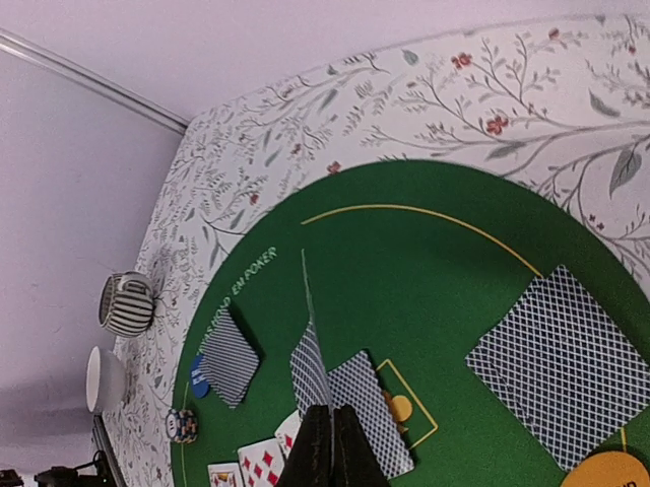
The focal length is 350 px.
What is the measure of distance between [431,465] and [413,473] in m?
0.013

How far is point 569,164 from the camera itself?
0.163 m

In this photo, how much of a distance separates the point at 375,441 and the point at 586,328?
137 mm

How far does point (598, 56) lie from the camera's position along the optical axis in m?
0.157

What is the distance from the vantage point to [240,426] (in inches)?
10.92

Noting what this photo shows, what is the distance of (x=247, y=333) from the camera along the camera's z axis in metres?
0.311

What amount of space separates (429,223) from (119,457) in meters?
0.668

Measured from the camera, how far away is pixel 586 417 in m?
0.116

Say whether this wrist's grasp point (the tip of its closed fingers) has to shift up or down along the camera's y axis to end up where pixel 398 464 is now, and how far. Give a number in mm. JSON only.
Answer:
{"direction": "down", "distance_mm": 79}

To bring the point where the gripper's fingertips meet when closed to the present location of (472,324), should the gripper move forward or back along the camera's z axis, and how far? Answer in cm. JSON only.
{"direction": "forward", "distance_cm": 8.4}

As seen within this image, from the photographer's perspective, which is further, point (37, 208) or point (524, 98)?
point (37, 208)

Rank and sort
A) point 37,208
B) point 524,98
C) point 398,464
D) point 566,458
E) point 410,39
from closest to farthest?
1. point 566,458
2. point 398,464
3. point 524,98
4. point 410,39
5. point 37,208

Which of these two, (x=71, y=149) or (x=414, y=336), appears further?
(x=71, y=149)

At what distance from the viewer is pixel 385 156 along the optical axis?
0.866 ft

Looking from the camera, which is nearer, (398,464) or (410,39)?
(398,464)

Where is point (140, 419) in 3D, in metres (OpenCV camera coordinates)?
(-0.291, 0.279, 0.439)

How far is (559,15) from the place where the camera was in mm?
180

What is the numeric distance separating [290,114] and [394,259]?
0.240 metres

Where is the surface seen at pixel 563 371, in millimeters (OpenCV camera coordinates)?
(115, 63, 133)

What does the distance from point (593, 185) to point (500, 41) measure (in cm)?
14.2

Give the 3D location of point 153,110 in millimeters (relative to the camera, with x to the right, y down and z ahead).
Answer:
(-376, -286, 652)

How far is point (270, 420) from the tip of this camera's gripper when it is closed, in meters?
0.194

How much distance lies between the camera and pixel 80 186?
0.590 meters

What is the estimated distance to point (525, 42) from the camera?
0.656 feet

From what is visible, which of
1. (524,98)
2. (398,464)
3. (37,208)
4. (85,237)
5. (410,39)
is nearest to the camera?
(398,464)

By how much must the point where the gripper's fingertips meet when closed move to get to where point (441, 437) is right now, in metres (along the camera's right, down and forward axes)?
(0.063, 0.058, 0.072)

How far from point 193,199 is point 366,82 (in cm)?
32.7
